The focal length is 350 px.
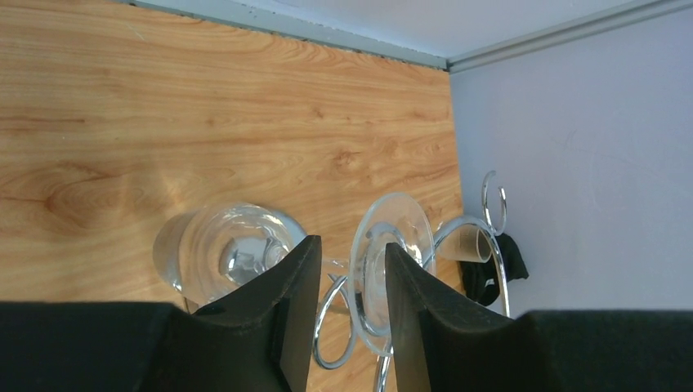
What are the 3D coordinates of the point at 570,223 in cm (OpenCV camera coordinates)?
(43.8, 4.8, 70.3)

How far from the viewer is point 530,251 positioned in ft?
2.505

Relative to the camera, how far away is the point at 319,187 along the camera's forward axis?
44.6 centimetres

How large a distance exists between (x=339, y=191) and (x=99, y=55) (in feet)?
0.947

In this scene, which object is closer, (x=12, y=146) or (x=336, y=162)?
(x=12, y=146)

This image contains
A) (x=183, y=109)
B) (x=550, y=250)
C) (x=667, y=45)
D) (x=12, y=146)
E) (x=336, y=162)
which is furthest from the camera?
(x=550, y=250)

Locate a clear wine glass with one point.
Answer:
[219,249]

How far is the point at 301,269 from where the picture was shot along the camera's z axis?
102 millimetres

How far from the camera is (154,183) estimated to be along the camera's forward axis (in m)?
0.298

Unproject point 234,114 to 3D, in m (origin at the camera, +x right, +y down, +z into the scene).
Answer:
(-0.121, -0.086, 0.358)

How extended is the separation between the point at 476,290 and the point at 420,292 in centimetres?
70.4

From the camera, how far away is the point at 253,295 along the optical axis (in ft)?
0.271

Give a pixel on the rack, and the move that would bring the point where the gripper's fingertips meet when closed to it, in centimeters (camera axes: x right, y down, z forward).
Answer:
(336, 326), offset (-2.1, 14.7, 31.0)

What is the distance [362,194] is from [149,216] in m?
0.283

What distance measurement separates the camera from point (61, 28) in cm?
25.4

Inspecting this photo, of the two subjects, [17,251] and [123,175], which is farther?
[123,175]

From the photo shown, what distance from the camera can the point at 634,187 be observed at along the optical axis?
0.626 metres

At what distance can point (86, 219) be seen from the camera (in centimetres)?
26.2

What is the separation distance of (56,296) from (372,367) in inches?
15.72
